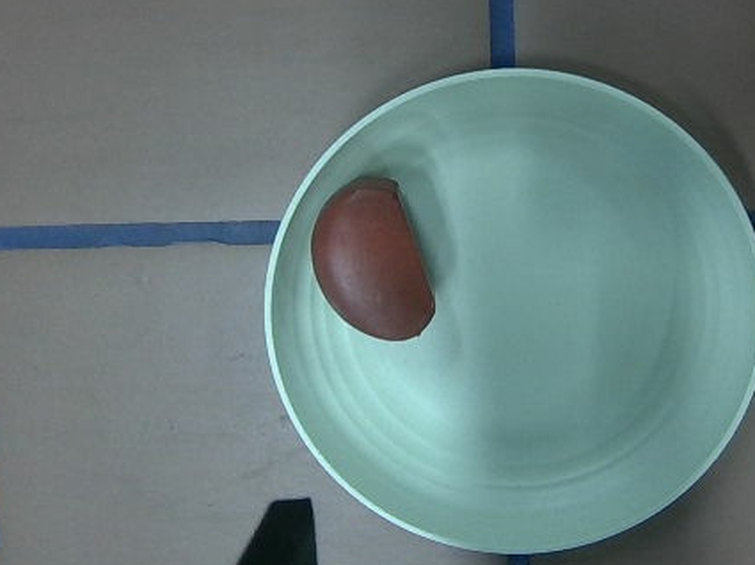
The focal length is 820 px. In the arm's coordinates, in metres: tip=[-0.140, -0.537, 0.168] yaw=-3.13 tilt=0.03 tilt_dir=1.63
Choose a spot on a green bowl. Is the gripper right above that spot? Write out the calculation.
Green bowl: pixel (576, 381)
Spot straight below the gripper: (529, 295)
Gap right in the image ≈ 0.020 m
Gap up in the image ≈ -0.038 m
Image right, in the arm's axes = (cos(yaw), sin(yaw)) = (cos(-3.13), sin(-3.13)) = (-1.000, -0.012)
Image up, in the arm's axes = (-sin(yaw), cos(yaw)) = (0.012, -1.000)
Move = gap right × image right + gap up × image up = 0.020 × (-1.000, -0.012) + (-0.038) × (0.012, -1.000) = (-0.020, 0.038) m
Target = tip + move = (-0.140, -0.537) + (-0.020, 0.038) = (-0.160, -0.499) m
Length of the move = √((-0.020)² + 0.038²) = 0.043 m
Lined up (within 0.02 m)? 0.043 ≥ 0.02, so no
